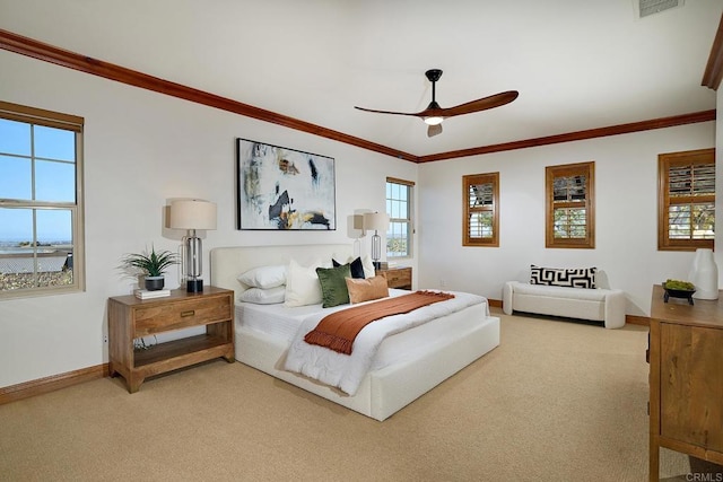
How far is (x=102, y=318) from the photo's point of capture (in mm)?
3195

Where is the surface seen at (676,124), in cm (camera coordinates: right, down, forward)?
(392, -145, 469)

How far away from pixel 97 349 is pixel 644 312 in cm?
623

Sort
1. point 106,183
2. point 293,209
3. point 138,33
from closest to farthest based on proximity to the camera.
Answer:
point 138,33 → point 106,183 → point 293,209

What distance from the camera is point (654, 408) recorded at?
5.96 feet

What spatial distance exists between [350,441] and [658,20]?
11.1 feet

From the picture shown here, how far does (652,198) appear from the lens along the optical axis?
4.89m

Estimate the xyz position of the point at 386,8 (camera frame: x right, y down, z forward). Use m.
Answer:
(0.16, -1.47, 2.38)

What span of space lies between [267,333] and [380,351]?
1257mm

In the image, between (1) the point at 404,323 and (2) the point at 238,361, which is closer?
(1) the point at 404,323

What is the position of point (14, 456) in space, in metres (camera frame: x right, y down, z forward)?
(-1.93, 1.20, 2.09)

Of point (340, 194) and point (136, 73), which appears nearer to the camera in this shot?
point (136, 73)

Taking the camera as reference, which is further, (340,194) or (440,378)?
(340,194)

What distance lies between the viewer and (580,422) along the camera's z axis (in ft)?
8.04

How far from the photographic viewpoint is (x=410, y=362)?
272 cm

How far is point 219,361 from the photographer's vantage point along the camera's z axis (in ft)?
11.8

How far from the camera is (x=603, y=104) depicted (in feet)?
13.7

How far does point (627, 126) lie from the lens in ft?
16.3

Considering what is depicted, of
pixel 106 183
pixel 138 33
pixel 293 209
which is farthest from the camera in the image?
pixel 293 209

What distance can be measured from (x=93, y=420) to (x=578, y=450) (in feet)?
9.93

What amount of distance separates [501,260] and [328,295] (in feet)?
12.0

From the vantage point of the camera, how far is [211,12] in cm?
243

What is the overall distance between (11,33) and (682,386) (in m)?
4.61
